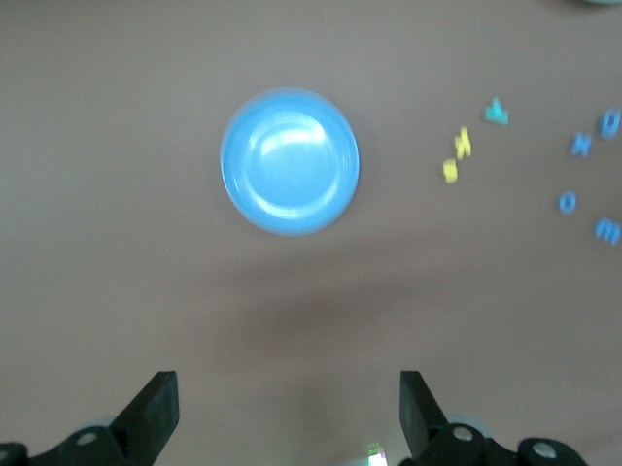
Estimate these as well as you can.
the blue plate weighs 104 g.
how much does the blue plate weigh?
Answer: the blue plate weighs 104 g.
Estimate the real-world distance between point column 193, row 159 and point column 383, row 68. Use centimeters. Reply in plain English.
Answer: I'd say 30.7 cm.
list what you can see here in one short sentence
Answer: there's a shiny blue plate, several small blue, yellow and teal letter-like pieces, two dark gripper fingers, and bits of other objects at the edges.
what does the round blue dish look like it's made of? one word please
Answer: plastic
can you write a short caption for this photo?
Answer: a gripper hovers over a plain surface with a round dish and some small colorful letter-shaped pieces.
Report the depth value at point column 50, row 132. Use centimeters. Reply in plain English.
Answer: About 55.4 cm.
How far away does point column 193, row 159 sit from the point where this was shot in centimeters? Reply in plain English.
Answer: Point column 193, row 159 sits about 56.1 cm away.
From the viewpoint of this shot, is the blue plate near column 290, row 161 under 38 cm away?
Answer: no
